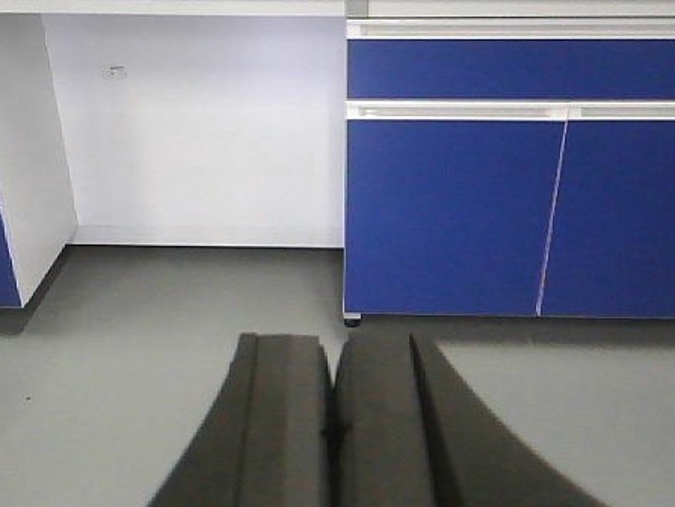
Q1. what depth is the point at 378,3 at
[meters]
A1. 1.21 meters

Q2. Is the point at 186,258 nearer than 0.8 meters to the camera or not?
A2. no

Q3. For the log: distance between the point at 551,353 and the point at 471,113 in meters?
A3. 0.54 meters

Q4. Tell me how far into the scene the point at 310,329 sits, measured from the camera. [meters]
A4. 1.65 meters

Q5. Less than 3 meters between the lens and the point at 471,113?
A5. yes

